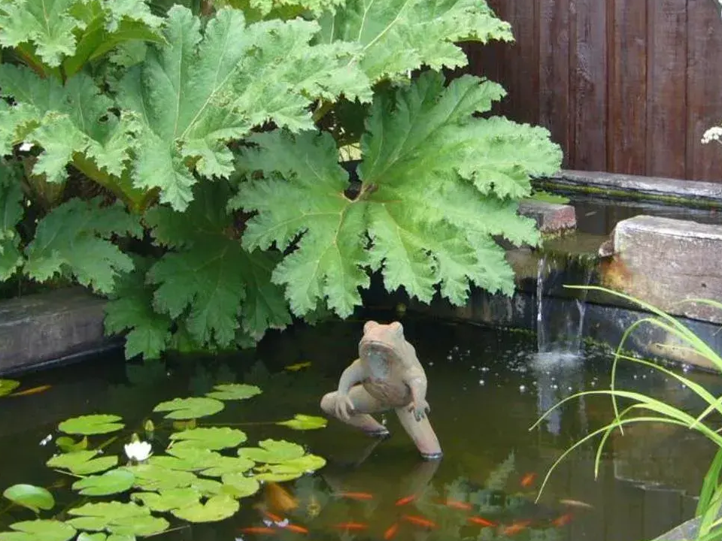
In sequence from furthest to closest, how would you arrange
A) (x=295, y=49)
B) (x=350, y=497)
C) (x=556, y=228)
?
(x=556, y=228), (x=295, y=49), (x=350, y=497)

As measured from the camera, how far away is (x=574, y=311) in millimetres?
4467

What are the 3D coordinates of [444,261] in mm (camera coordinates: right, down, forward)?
(245, -28, 3979)

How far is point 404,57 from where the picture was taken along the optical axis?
4.28m

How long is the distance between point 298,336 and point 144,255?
0.57m

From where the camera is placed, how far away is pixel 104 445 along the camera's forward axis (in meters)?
3.53

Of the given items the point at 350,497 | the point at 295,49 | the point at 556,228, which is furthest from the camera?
the point at 556,228

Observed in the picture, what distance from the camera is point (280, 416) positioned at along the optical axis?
373 cm

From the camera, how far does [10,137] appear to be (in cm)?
362

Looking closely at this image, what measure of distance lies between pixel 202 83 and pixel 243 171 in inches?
15.8

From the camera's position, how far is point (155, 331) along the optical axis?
4.16 m

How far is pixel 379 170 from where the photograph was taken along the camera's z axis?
4425mm

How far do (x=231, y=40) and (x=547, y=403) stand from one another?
138cm

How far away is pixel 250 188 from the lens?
13.4 feet

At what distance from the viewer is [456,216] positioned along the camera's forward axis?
4101 mm

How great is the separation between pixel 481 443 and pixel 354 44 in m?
1.26

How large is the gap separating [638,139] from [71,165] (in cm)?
220

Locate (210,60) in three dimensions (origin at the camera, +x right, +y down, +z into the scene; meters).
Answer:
(-0.44, -0.62, 3.95)

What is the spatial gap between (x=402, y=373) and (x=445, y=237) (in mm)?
903

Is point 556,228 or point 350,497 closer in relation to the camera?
point 350,497

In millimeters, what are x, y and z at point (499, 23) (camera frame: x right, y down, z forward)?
(468, -833, 4535)

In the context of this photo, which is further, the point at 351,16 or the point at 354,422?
the point at 351,16

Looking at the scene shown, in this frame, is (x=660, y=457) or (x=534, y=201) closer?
(x=660, y=457)
